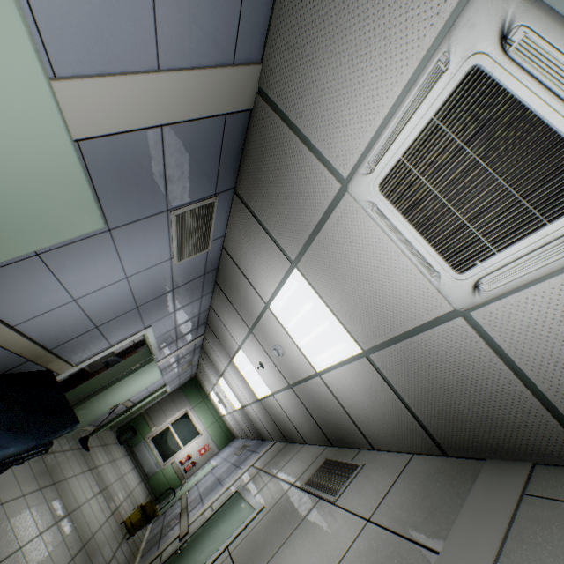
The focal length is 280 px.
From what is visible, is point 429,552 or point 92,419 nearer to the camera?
point 429,552

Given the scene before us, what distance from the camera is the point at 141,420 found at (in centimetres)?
1083

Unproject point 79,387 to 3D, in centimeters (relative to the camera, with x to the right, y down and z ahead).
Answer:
(-365, 190, 509)

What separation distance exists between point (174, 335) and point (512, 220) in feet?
18.2

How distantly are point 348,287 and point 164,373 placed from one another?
7.18 m

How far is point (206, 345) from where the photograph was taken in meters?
7.31

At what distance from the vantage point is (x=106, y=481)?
257 inches

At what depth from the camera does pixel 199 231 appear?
10.0ft

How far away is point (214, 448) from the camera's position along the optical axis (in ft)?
36.5

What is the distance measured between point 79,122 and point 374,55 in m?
1.51

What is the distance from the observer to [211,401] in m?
11.7

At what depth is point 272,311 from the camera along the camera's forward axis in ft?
11.2

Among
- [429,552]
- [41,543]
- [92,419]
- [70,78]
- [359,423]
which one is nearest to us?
[70,78]

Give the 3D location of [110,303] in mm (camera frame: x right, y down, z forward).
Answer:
(-1905, 240, 3135)

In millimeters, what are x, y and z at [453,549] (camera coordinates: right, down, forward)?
(937, 1462, 1542)

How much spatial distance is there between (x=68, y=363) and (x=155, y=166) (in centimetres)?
299

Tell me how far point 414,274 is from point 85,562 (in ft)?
18.9

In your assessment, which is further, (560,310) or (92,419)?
(92,419)

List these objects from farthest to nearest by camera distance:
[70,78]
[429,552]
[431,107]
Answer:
[429,552], [70,78], [431,107]

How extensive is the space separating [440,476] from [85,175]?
3132mm

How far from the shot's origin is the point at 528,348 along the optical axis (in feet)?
4.61

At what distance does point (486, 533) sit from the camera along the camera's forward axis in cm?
150

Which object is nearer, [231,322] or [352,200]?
[352,200]
